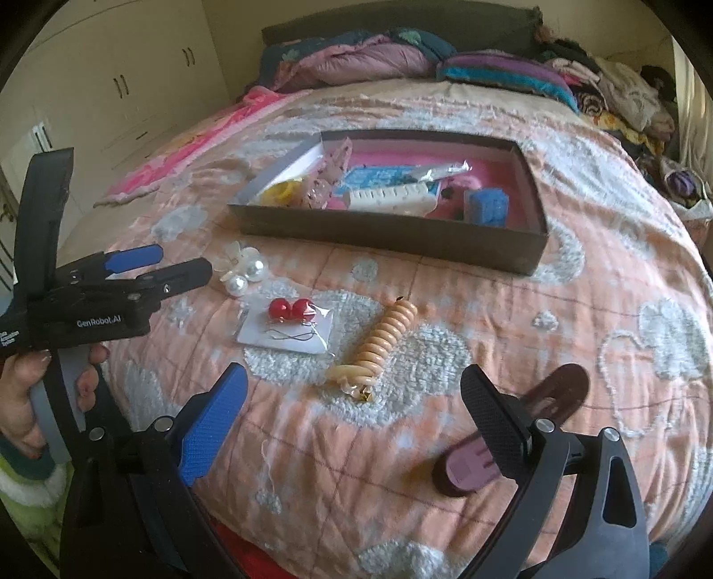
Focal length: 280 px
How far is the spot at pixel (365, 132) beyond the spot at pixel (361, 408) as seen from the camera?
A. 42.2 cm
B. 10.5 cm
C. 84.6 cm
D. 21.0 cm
D

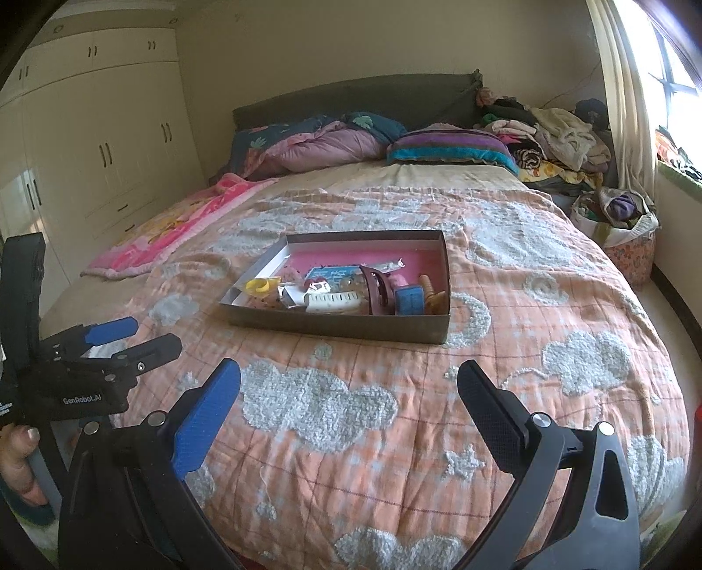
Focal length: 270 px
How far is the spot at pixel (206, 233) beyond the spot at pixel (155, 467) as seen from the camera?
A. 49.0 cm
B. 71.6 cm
B

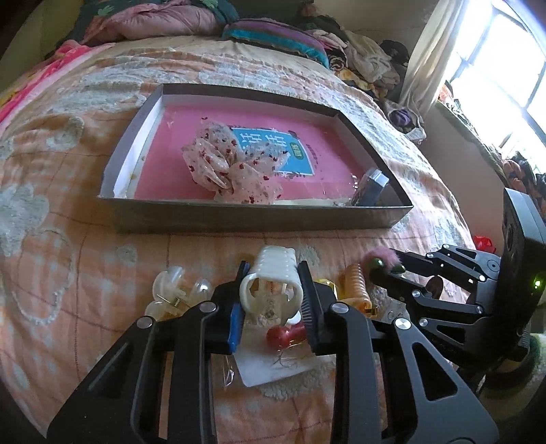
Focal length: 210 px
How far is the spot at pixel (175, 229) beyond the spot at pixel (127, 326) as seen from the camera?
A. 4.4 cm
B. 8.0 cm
A

